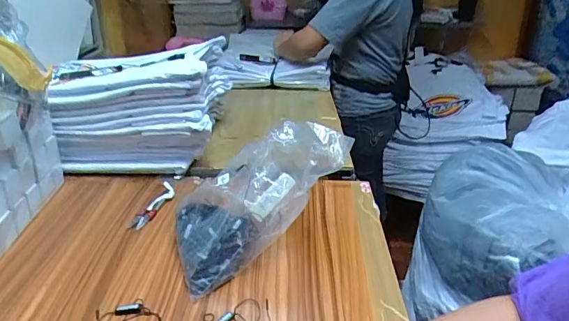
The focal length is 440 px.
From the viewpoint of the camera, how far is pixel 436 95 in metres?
1.858

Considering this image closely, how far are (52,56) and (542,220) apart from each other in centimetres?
124.5

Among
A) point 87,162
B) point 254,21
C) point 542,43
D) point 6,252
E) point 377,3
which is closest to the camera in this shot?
point 6,252

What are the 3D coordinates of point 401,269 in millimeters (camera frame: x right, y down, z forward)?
(533, 495, 2002)

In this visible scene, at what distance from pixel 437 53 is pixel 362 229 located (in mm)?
1750

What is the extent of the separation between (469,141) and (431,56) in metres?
0.589

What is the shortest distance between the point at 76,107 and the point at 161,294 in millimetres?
368

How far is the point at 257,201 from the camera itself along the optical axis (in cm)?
59.6

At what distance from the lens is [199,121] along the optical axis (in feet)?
2.376

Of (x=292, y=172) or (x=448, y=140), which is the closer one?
(x=292, y=172)

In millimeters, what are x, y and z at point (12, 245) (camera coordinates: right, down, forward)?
(-365, 115, 588)

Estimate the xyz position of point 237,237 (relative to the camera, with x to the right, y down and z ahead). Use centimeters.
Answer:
(-6.1, 10.0, 56.7)

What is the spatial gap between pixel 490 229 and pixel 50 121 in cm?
74.4

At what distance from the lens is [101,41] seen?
4.158ft

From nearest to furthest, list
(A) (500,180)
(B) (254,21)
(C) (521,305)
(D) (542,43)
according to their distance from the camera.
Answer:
(C) (521,305), (A) (500,180), (B) (254,21), (D) (542,43)

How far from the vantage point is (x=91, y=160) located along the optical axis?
75.8 centimetres

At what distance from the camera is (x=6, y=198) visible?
23.11 inches

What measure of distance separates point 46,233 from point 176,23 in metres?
1.342

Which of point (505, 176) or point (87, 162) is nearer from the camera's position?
point (87, 162)

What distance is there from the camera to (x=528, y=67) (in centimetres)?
218.5

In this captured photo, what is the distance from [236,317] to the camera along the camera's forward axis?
18.61 inches

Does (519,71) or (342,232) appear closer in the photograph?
(342,232)

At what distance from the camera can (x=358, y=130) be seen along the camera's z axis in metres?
1.289
